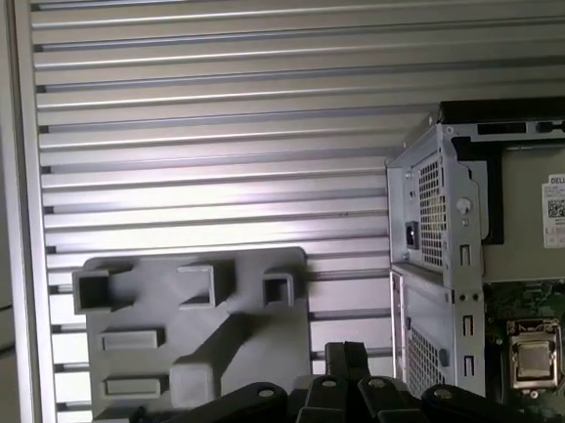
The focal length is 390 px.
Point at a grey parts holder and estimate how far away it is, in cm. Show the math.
Location: (186, 329)
Edges: (89, 354), (307, 322)
Span in pixels = sqrt((307 - 89)^2 + (354 - 322)^2) = 220 px
True span: about 21.7 cm
Depth = focal length * true span / span in pixels = 390 * 21.7 / 220 = 38.5 cm
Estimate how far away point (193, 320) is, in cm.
37.3
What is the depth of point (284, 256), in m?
0.374
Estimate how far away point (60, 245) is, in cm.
38.4
